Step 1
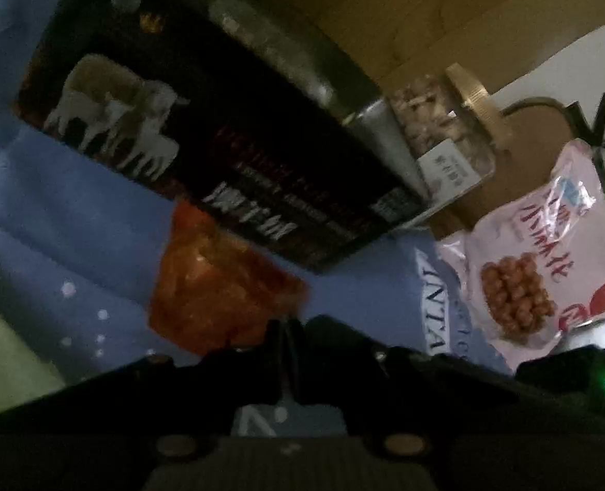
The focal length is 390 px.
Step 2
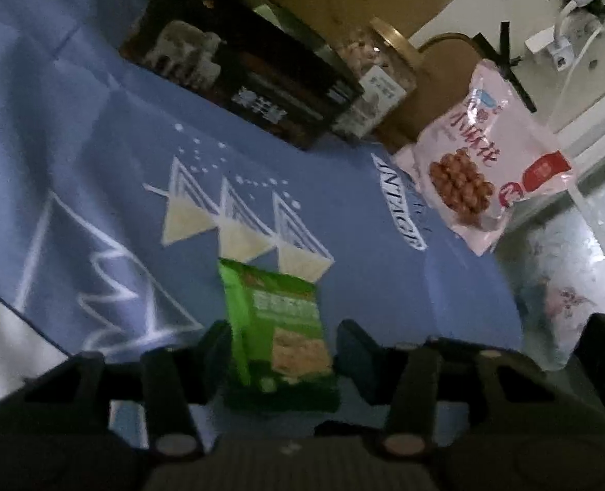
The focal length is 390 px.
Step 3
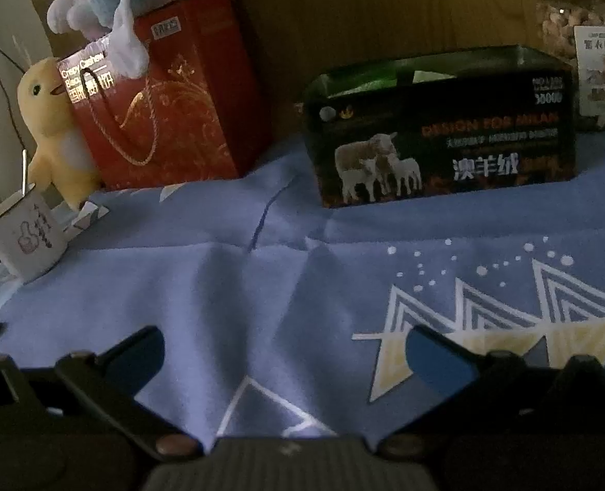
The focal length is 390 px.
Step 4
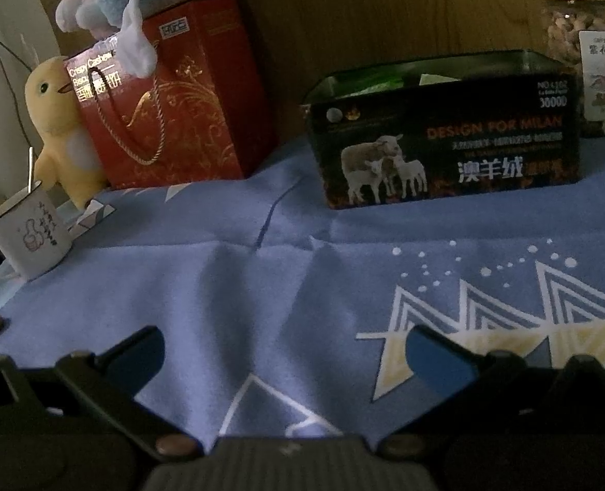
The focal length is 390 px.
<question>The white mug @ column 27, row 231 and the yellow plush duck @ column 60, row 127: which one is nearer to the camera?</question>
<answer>white mug</answer>
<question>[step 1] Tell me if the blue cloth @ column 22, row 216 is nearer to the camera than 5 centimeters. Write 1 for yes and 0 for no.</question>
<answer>0</answer>
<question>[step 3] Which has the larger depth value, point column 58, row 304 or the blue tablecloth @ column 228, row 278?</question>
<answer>point column 58, row 304</answer>
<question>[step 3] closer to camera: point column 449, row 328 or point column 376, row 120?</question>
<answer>point column 449, row 328</answer>
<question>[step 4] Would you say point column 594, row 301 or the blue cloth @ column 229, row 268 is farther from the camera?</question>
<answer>blue cloth @ column 229, row 268</answer>
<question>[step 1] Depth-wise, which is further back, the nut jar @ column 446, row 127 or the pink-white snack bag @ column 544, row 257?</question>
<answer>pink-white snack bag</answer>
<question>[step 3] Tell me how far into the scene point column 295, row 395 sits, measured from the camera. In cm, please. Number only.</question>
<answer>16.6</answer>
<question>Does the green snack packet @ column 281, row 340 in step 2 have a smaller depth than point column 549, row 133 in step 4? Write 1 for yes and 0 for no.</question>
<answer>1</answer>
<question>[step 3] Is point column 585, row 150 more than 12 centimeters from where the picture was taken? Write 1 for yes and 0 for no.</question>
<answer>1</answer>
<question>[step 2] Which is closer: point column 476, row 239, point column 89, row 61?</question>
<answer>point column 89, row 61</answer>
